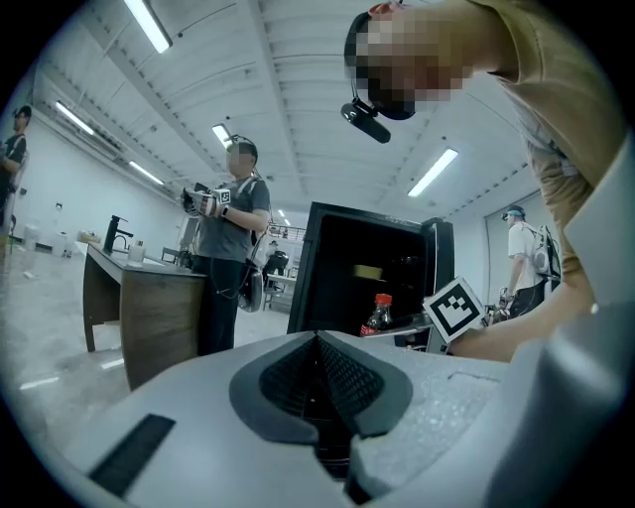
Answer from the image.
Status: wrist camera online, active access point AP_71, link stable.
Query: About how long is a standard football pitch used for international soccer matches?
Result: About 100 to 110 metres
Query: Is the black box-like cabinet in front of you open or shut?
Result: The black cabinet is open.
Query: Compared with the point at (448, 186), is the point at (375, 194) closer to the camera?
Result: No.
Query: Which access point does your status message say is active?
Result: The active access point is AP_71.
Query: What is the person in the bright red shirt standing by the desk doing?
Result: The person standing by the desk is wearing a dark grey shirt, not a bright red one, and is holding up a device.
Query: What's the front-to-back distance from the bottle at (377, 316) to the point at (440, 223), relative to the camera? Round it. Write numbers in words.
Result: Ten centimetres.
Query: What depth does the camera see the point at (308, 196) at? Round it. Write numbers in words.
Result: Three hundred eighty-four centimetres.
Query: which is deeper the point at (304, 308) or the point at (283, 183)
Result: The point at (283, 183).
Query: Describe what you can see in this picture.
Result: A fisheye view past a gripper's dark jaws shows a bright white room where several people wear head-mounted gear, with one leaning in close beside an open black cabinet and a wooden desk off to the left.
